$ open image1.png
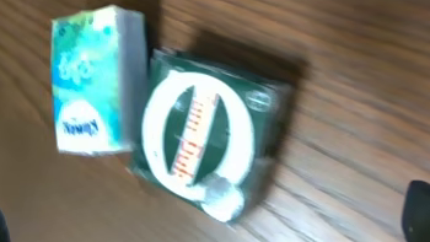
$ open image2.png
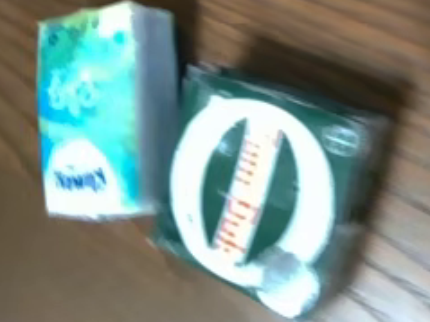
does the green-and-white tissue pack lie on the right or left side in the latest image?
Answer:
left
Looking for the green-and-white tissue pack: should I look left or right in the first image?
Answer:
left
